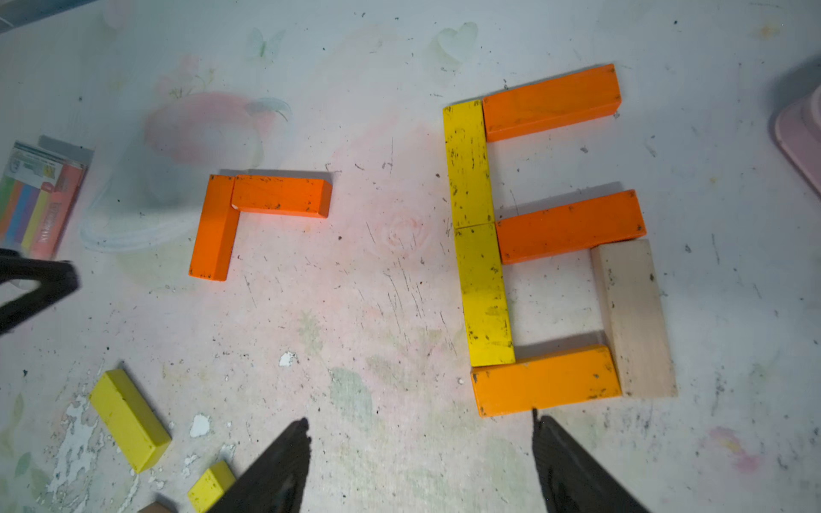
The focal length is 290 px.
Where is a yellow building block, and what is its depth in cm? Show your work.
Location: (466, 146)
Opposite edges: (462, 103), (474, 225)
Size in pixels = √((474 - 462)² + (225 - 103)²) = 123 px
Actual size ≈ 9.0 cm
Distance = focal length · actual size / size in pixels = 290 · 9.0 / 123 = 21.2 cm
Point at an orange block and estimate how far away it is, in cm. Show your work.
Location: (580, 97)
Opposite edges: (545, 81), (556, 127)
Size in pixels = √((556 - 545)² + (127 - 81)²) = 47 px
Actual size ≈ 3.2 cm
Distance = focal length · actual size / size in pixels = 290 · 3.2 / 47 = 19.7 cm
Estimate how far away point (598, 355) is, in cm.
18.0
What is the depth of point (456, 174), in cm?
21.6
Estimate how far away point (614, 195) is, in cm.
18.9
